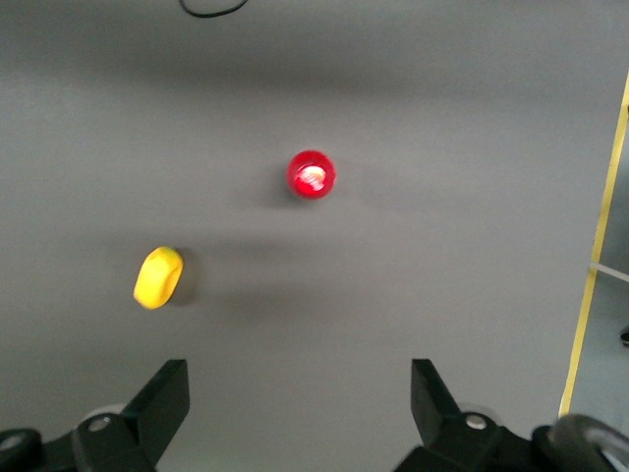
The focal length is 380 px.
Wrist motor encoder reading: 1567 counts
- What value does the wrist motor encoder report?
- The wrist motor encoder reports 1567 counts.
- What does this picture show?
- A shiny round object and a smaller rounded object rest on a plain grey surface, with the black fingers of a gripper at the bottom edge.
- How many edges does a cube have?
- Twelve edges
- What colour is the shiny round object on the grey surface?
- The shiny round object is red.
- I want to know how far pixel (x=116, y=32) is from the camera. Report lengths in mm. Return JSON.
- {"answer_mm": 456}
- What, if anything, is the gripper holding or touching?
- The gripper isn't holding or touching anything.
